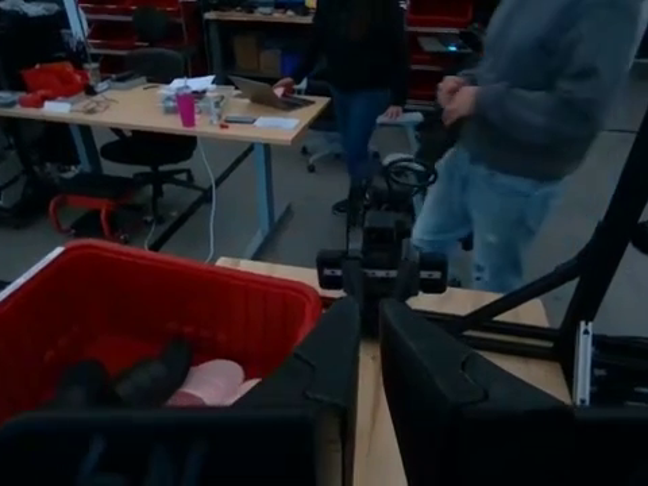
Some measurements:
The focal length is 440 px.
**Question:** What's the z-distance of the surface at x=523, y=365 from the camera? Report lengths in feet.
**Answer:** 2.7 ft

**Question:** depth of the surface at x=145, y=218
Report lengths in feet.
**Answer:** 9.3 ft

**Question:** What's the distance from my viewpoint to the surface at x=623, y=317? Report lengths in feet.
**Answer:** 7.0 ft

**Question:** Distance of the surface at x=269, y=137 from the lens? Report lengths in feet.
**Answer:** 6.3 ft

